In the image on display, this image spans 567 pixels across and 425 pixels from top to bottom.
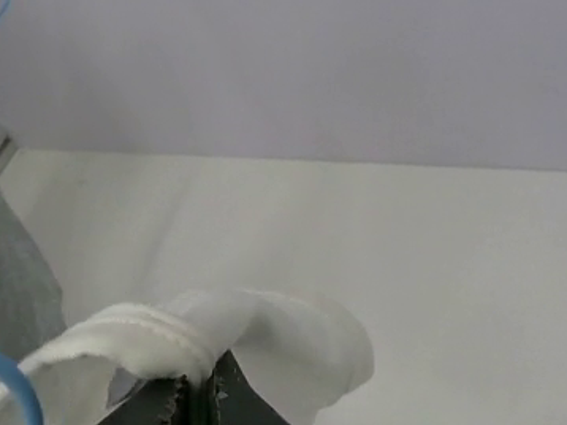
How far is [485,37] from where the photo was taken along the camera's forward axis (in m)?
0.520

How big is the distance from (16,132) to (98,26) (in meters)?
0.252

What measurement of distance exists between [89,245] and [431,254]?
1.173 feet

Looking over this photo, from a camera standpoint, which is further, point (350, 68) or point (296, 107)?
point (296, 107)

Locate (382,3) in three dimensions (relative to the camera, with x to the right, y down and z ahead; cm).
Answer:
(7.7, -16.5, 52.0)

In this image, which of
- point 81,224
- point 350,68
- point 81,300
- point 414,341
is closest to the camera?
point 414,341

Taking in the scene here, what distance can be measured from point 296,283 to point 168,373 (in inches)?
18.49

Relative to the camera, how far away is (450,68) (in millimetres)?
550

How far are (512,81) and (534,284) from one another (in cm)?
16.8

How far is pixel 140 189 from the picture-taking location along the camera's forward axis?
0.707 meters

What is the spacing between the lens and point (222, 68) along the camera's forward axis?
0.614 m

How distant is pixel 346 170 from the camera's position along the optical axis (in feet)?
2.165

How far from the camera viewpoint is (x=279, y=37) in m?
0.569

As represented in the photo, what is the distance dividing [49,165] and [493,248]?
530 millimetres

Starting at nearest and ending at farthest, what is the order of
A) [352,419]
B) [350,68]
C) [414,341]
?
[352,419], [414,341], [350,68]

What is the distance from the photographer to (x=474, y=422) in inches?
18.37

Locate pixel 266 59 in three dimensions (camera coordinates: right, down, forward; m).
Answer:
(-0.017, -0.141, 0.591)

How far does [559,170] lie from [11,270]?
0.488 m

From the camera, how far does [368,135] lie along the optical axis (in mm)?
633

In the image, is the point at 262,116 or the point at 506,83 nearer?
the point at 506,83

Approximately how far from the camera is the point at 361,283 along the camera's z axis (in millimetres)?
567

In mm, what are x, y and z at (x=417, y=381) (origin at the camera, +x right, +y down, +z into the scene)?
(105, 134, 496)

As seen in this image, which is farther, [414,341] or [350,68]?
[350,68]
